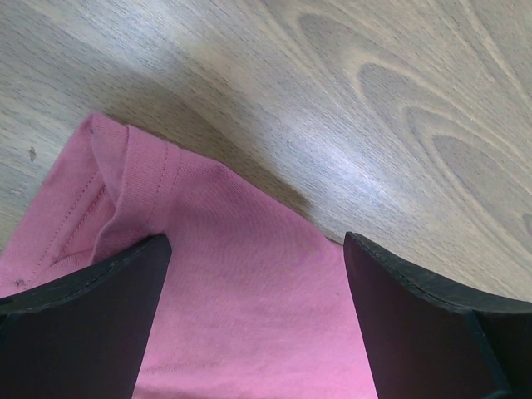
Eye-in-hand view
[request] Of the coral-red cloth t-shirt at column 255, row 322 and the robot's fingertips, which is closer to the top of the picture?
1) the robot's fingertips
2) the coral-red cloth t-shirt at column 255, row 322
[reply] 1
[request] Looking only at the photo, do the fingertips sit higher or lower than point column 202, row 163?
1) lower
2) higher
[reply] 1
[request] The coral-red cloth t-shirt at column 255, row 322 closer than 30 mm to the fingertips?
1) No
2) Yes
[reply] 1
